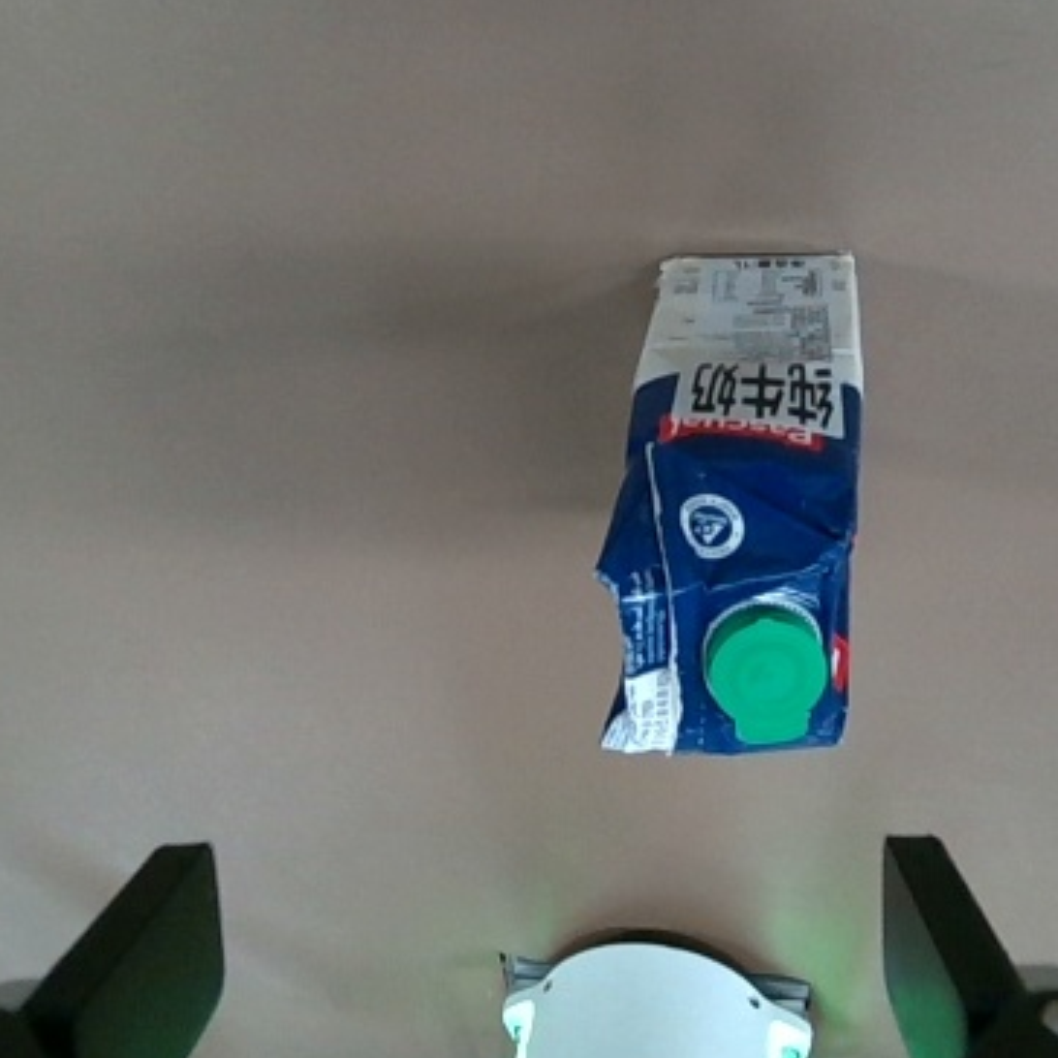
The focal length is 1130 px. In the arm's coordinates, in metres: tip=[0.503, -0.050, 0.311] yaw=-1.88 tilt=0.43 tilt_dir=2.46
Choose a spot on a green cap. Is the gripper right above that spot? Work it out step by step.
Green cap: at (765, 652)
Going straight down, the gripper lands at: (719, 203)
Error right in the image: about 0.029 m
Error up in the image: about -0.057 m
Image right, in the arm's axes = (cos(yaw), sin(yaw)) = (cos(-1.88), sin(-1.88)) = (-0.304, -0.953)
Image up, in the arm's axes = (-sin(yaw), cos(yaw)) = (0.953, -0.304)
Move = error right * image right + error up * image up = 0.029 * (-0.304, -0.953) + (-0.057) * (0.953, -0.304) = (-0.063, -0.010) m
New position = tip + move = (0.503, -0.050) + (-0.063, -0.010) = (0.440, -0.060) m
Distance to move = sqrt((-0.063)^2 + (-0.010)^2) = 0.064 m
Lined up (within 0.02 m)? 0.064 >= 0.02, so no
